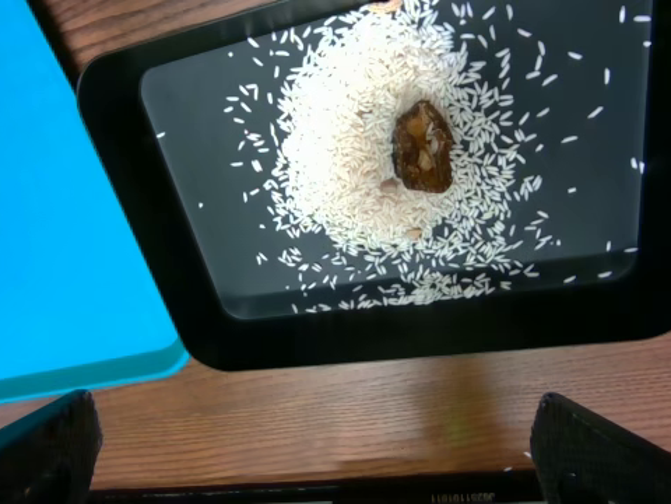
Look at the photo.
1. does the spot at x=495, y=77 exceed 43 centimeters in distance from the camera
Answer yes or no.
no
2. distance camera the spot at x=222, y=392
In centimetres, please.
34.5
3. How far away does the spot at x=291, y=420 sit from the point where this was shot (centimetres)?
34.9
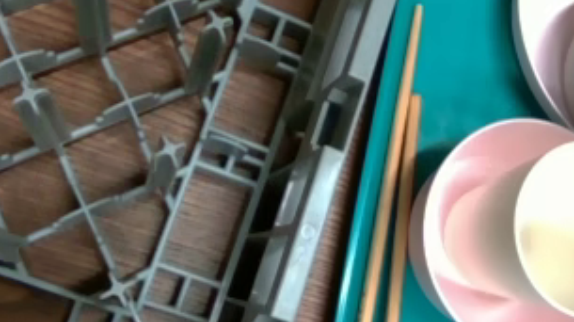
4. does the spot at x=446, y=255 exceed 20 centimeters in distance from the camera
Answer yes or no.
yes
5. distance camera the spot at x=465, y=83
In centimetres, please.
36.1
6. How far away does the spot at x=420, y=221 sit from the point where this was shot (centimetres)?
30.6
